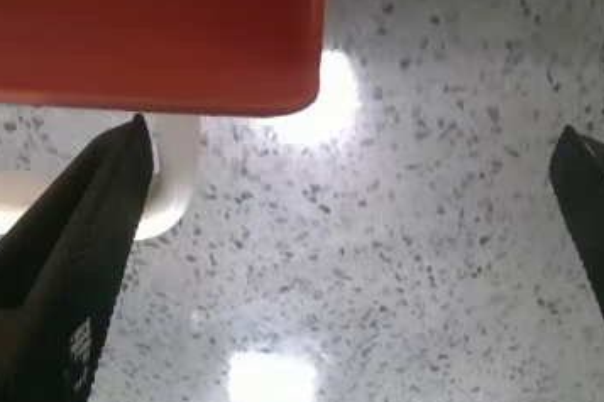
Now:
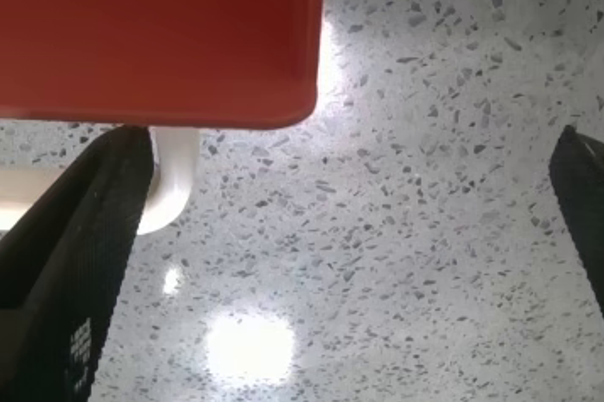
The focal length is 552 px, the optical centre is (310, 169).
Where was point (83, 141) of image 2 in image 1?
hidden
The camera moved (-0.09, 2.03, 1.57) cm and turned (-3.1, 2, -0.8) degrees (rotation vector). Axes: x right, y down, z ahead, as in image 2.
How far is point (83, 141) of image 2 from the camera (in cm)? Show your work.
Same point in image 1: hidden, so can't triangulate
Estimated depth ≈ 16.0 cm
